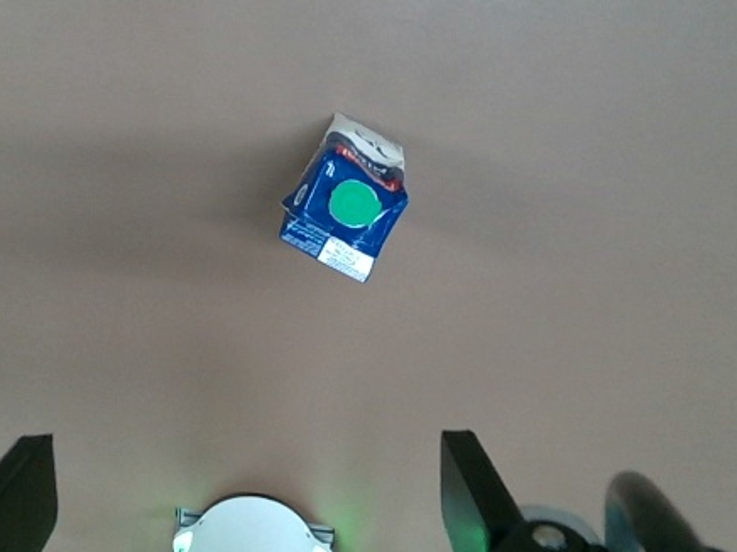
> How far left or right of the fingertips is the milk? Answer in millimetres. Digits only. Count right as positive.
51
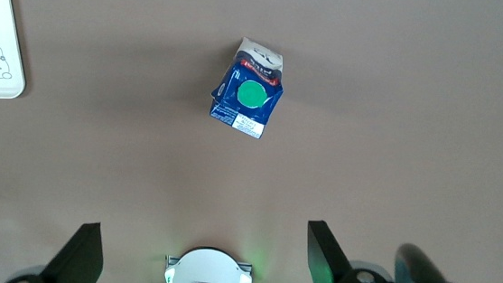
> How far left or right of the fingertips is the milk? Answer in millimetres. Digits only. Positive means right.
38
